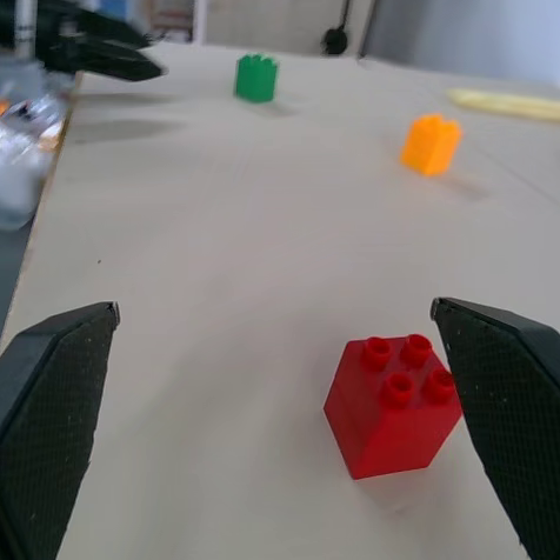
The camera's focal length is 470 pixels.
In this photo, the way the green cube at (x=257, y=68) must go, left or right, to reach the red cube at (x=393, y=410) is right.
In distance from the camera, the red cube at (x=393, y=410) compared with the green cube at (x=257, y=68) is closer.
the on-screen vertical direction for getting the green cube at (x=257, y=68) to the red cube at (x=393, y=410) is down
